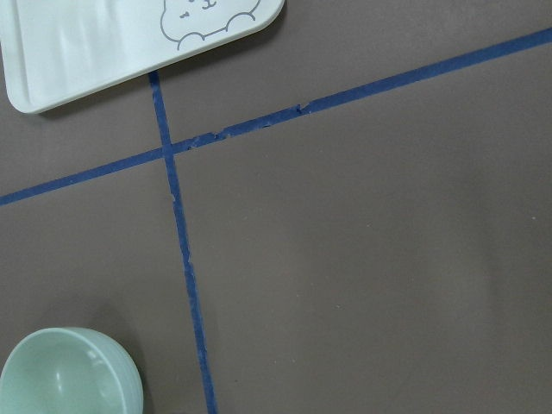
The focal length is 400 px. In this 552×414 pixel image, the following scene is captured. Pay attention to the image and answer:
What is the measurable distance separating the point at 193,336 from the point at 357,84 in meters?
0.26

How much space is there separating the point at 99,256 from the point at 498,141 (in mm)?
363

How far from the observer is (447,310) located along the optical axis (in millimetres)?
296

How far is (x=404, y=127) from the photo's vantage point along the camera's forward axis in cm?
30.9

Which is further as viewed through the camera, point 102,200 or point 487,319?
point 102,200

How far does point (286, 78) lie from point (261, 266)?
16.2 cm

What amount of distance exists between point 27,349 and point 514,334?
0.40 m

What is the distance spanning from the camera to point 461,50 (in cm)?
29.8

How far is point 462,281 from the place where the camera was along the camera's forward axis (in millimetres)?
294

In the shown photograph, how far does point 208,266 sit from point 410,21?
0.26 metres

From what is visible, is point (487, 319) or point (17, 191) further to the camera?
point (17, 191)

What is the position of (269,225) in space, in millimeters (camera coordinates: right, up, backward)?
(-6, -17, -340)

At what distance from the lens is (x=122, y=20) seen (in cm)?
39.0

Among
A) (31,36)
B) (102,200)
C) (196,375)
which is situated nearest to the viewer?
(196,375)

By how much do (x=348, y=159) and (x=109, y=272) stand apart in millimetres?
251

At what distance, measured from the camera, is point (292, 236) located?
33.4 centimetres

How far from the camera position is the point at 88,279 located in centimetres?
39.5

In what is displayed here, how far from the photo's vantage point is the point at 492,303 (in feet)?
0.94

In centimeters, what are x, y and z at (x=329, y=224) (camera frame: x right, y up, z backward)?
(4.3, -1.5, -32.4)

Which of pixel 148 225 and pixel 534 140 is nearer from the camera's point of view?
pixel 534 140

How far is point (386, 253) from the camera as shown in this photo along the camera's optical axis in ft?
1.02

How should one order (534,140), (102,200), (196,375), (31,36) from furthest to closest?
(31,36), (102,200), (196,375), (534,140)

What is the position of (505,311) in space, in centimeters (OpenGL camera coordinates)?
(16.4, -7.6, -28.5)
